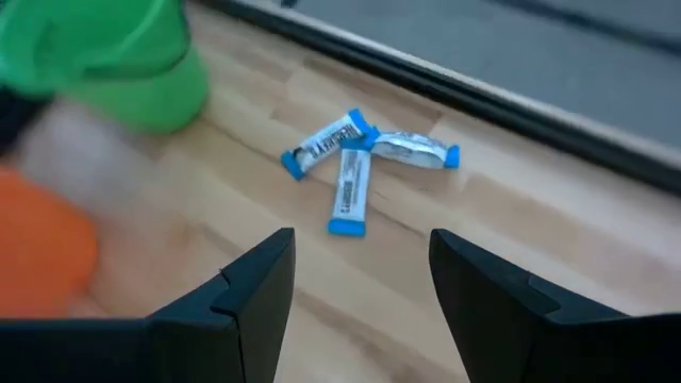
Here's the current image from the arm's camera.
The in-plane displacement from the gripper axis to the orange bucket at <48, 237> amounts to 258 millimetres to the left and 85 millimetres down.
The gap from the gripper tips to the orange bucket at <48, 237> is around 316 millimetres.
